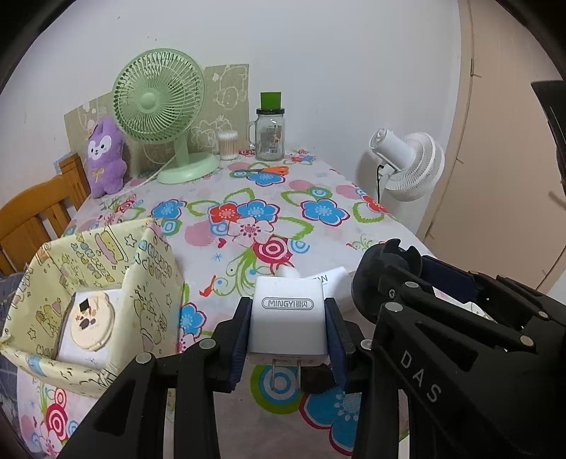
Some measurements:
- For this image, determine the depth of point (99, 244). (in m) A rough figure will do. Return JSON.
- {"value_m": 0.17}
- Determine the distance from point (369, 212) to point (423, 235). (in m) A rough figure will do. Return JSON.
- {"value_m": 1.12}
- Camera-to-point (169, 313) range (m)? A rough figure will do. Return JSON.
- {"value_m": 0.18}
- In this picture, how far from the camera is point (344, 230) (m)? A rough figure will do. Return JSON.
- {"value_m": 0.32}
